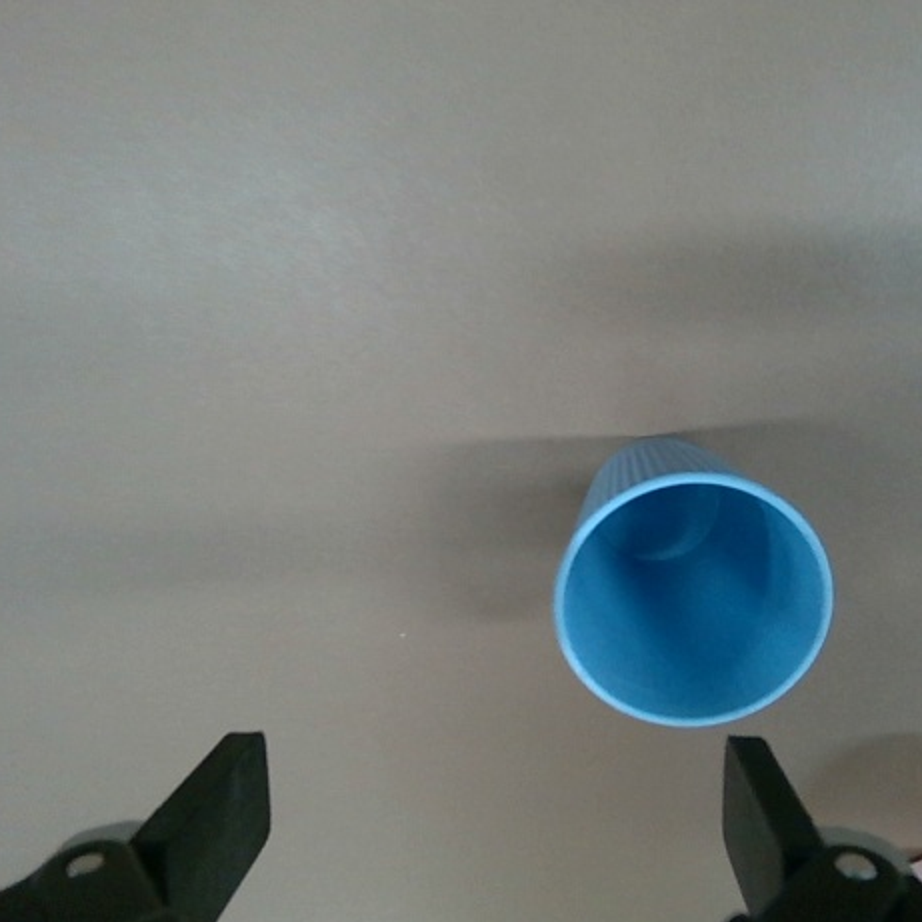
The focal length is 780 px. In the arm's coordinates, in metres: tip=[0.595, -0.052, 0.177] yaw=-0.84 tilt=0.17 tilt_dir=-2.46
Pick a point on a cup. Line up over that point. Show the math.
Cup: pixel (695, 575)
Going straight down, the gripper lands at: (523, 528)
Offset right in the image: about 0.071 m
Offset up in the image: about -0.015 m
Image right, in the arm's axes = (cos(yaw), sin(yaw)) = (cos(-0.84), sin(-0.84)) = (0.667, -0.745)
Image up, in the arm's axes = (-sin(yaw), cos(yaw)) = (0.745, 0.667)
Move = offset right * image right + offset up * image up = 0.071 * (0.667, -0.745) + (-0.015) * (0.745, 0.667) = (0.036, -0.063) m
Target = tip + move = (0.595, -0.052) + (0.036, -0.063) = (0.631, -0.115) m
Length of the move = sqrt(0.036^2 + (-0.063)^2) = 0.073 m
Lined up before moving (within 0.02 m)? 0.073 >= 0.02, so no
